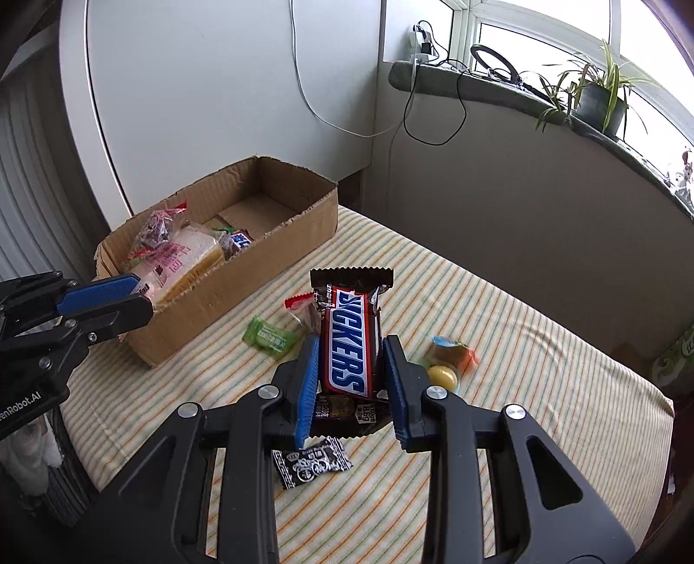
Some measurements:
1. How long would a straight line from the black packet at pixel (310,467) to the point at (414,82) be (centimetres)? Leave out the unit.
69.1
2. Guess how far the green candy is from the lens. I need it in centimetres. Leave out the unit.
21.4
3. Please tell me the depth of the yellow sweet as seen from the camera. I need it in centimetres. Leave out the unit.
18.2
4. Report the point-to-point distance between the point at (488,371) and the point at (437,74). I need it in centimetres. Leave out the unit.
60.2
5. Point to the box.
(225,290)
